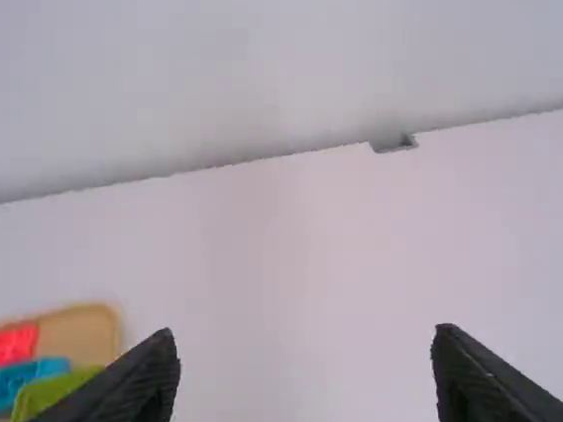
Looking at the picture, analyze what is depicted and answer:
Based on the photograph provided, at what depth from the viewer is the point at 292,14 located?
43.2cm

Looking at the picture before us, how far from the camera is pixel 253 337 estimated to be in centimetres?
36.2

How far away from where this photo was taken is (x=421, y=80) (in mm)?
521

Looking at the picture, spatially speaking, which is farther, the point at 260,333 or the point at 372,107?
the point at 372,107

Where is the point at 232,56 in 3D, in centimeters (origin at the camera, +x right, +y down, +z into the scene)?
(-5.7, -18.1, 45.6)

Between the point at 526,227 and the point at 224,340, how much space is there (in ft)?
1.164

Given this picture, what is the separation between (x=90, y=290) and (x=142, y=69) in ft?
0.821

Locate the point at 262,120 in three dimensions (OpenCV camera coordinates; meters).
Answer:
(-0.026, -0.122, 0.524)

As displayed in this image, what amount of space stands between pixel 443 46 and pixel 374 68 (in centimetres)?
9.5

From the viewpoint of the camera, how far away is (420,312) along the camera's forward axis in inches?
14.38

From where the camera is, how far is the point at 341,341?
0.353 m

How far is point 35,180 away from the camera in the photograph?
528 millimetres

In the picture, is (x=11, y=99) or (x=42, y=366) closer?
(x=42, y=366)

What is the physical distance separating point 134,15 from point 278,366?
378mm

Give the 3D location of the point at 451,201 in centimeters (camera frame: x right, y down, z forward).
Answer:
(20.8, -1.2, 46.1)

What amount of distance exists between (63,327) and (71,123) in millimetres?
245

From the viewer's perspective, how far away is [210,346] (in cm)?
35.9

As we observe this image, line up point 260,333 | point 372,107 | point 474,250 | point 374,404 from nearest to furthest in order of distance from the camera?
point 374,404
point 260,333
point 474,250
point 372,107

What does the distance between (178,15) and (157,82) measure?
84 millimetres

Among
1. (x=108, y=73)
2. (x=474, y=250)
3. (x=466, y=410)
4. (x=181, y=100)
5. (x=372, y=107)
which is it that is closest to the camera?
(x=466, y=410)

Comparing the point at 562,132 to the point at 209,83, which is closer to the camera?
the point at 209,83

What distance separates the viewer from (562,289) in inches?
14.54

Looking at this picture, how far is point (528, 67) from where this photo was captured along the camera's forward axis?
533mm
